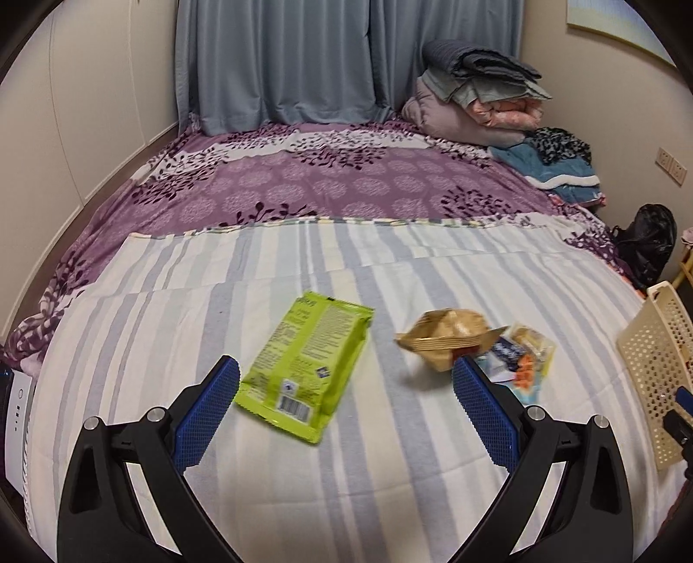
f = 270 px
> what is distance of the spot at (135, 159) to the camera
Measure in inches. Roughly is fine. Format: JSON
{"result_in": 26}
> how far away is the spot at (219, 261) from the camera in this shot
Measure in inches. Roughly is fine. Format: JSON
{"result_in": 16}
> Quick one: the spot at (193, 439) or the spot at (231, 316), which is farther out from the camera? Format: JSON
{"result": "spot at (231, 316)"}
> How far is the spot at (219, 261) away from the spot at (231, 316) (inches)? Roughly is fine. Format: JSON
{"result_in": 7}
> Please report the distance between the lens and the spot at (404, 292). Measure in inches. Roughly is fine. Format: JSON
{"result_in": 13}
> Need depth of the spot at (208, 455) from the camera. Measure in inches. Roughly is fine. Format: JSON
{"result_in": 7}
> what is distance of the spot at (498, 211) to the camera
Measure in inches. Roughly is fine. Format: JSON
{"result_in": 25}
